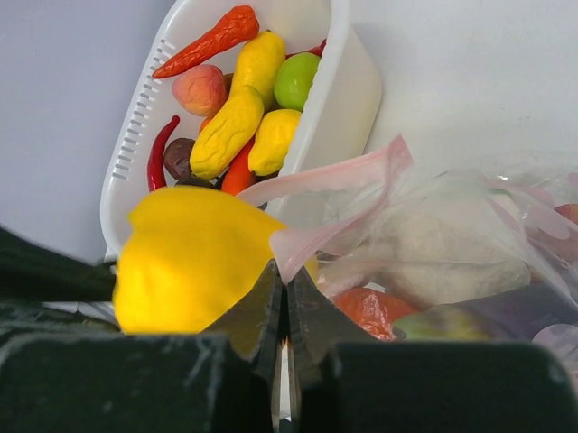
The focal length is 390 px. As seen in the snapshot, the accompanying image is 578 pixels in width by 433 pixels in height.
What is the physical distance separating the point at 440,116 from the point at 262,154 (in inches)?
7.63

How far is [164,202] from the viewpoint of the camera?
166 mm

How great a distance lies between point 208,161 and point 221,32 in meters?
0.153

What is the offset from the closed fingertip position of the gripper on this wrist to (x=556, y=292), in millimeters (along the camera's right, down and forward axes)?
(156, 25, 74)

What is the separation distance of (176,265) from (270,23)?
414 millimetres

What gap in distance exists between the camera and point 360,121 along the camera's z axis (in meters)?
0.400

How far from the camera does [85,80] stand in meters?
0.642

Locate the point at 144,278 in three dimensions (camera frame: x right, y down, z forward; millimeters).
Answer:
(-56, 24, 150)

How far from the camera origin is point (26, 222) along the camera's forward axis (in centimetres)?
65.2

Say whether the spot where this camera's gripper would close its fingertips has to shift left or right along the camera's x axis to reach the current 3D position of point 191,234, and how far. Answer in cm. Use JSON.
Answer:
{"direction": "left", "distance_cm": 3.8}

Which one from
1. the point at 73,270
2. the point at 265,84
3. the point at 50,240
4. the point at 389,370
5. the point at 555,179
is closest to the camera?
the point at 389,370

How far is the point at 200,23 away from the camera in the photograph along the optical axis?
473mm

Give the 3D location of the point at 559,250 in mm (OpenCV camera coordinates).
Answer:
(168, 21, 239)

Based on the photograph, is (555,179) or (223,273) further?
(555,179)

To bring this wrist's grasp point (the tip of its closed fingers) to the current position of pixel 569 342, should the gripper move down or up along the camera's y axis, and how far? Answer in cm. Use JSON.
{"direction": "down", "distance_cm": 5.2}

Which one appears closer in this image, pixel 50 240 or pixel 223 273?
pixel 223 273

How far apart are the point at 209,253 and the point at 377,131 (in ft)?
1.072

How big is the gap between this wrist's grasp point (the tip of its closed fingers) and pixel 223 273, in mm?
25

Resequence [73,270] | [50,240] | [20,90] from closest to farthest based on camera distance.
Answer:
[73,270], [20,90], [50,240]

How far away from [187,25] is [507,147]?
0.383 metres

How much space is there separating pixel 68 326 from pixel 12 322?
0.057 feet

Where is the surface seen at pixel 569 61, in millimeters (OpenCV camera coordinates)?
(244, -135, 338)

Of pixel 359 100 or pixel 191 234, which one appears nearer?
pixel 191 234

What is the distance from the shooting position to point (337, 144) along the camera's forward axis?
1.208ft

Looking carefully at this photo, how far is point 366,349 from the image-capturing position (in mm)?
33

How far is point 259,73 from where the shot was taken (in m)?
0.463

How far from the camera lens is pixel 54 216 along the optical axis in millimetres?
674
